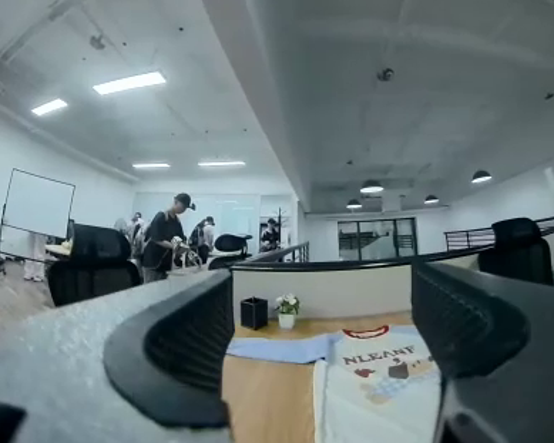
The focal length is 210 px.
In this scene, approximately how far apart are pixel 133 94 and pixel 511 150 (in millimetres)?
8824

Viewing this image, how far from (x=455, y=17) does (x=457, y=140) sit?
154.18 inches

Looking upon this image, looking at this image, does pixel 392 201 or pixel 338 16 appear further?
pixel 392 201

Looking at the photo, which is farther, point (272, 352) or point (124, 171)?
point (124, 171)

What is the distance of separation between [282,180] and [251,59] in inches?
190.32

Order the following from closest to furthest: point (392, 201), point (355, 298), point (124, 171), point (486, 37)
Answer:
point (355, 298)
point (486, 37)
point (124, 171)
point (392, 201)

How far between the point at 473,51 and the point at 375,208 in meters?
5.39

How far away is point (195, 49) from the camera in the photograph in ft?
8.01

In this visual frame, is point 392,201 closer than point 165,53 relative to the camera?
No

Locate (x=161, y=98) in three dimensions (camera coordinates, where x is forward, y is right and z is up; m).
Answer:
(3.644, -2.376, 2.230)

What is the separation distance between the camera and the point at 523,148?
2886 millimetres

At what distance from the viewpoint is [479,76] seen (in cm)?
201.0

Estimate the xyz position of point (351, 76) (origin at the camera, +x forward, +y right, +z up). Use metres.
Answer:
(2.680, 1.098, 2.235)

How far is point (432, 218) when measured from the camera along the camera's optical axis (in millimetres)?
6406

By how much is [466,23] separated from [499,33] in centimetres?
62.2

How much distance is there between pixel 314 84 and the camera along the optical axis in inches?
117.32

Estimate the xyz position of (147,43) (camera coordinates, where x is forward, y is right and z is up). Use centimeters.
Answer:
(227.3, -202.5, 235.2)

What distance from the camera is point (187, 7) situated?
174.7cm

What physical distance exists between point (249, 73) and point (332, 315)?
148.0 centimetres

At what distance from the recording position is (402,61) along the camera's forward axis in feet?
7.18

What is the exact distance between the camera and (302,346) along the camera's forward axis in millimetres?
768

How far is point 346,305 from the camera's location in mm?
1051

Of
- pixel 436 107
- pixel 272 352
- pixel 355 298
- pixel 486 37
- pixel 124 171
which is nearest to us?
pixel 272 352
